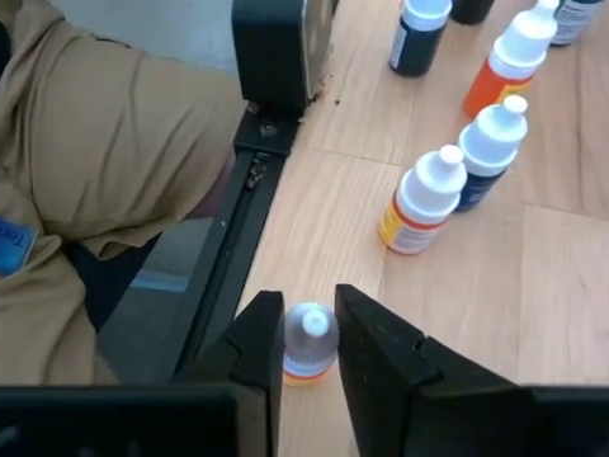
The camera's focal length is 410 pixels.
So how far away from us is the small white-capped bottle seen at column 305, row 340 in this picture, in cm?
Approx. 9.7 centimeters
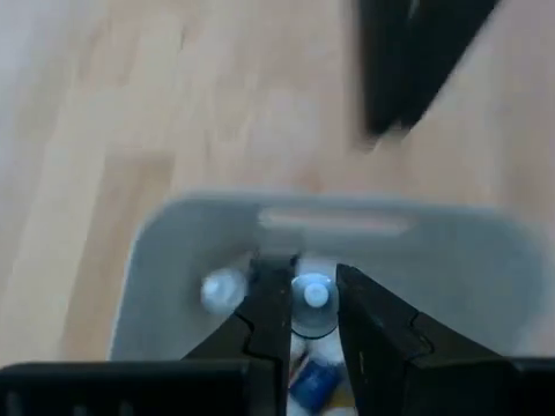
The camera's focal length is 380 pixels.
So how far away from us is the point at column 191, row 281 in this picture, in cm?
Approx. 22.1 centimeters
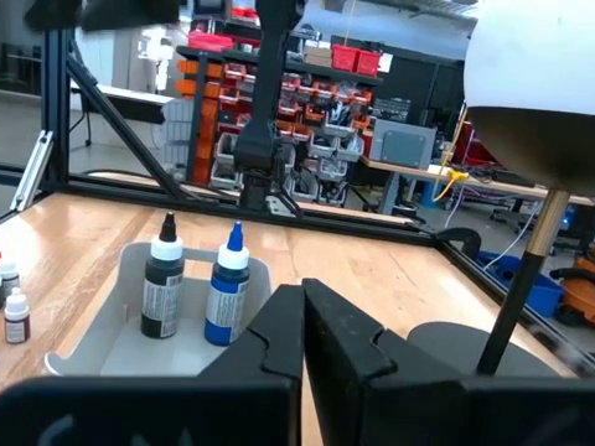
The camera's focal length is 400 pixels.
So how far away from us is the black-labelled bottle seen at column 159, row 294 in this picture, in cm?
Approx. 34.7 centimeters
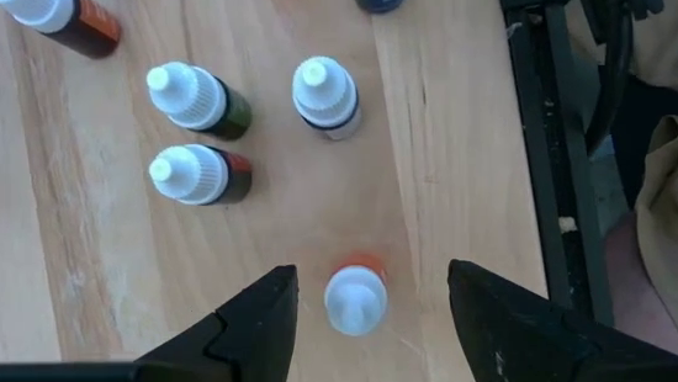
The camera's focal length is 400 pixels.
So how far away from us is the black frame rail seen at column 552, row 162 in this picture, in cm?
Approx. 14.0 centimeters
